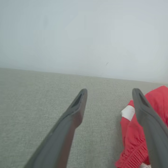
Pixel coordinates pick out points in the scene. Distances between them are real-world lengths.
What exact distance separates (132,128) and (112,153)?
0.192ft

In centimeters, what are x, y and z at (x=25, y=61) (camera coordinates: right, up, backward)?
(-24.6, 9.5, -54.3)

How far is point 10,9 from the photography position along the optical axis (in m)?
0.446

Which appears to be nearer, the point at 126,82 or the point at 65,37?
the point at 126,82

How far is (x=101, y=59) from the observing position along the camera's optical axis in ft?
1.811

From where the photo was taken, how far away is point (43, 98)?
11.00 inches

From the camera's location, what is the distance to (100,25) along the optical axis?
47.7 cm

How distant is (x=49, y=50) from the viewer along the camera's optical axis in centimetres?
52.3

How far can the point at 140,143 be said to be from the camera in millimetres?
143

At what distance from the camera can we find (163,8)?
442 millimetres

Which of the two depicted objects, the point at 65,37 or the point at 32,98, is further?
the point at 65,37

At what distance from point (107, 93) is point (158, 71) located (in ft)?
1.525

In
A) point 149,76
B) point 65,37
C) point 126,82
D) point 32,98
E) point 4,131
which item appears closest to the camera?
point 4,131

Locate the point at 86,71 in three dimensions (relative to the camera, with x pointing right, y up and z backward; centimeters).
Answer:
(1.7, 6.2, -58.2)

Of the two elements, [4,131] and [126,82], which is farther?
[126,82]

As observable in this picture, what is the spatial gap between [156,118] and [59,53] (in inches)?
20.20

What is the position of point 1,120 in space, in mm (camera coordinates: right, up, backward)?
(-140, -64, -219)

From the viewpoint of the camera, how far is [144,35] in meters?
0.499

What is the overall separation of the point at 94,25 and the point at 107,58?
15.6cm

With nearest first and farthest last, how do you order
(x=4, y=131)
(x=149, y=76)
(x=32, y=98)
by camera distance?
(x=4, y=131)
(x=32, y=98)
(x=149, y=76)

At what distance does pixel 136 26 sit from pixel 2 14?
51.3cm

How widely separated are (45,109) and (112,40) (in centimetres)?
41.4

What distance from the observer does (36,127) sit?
21.5 centimetres
